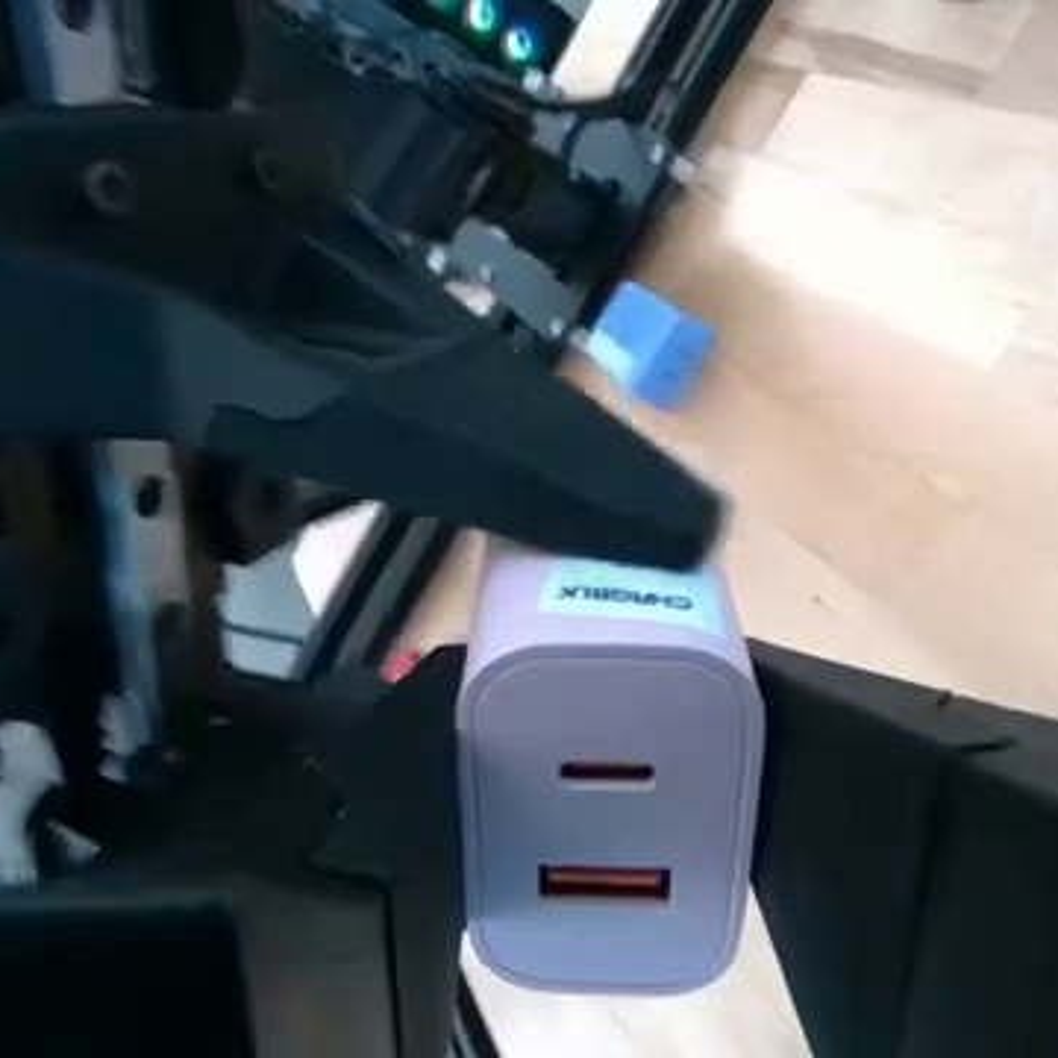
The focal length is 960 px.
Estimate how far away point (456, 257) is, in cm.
58.3
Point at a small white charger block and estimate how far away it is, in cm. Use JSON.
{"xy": [609, 718], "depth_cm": 8.4}
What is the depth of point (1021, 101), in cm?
37.6
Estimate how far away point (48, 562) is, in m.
0.129
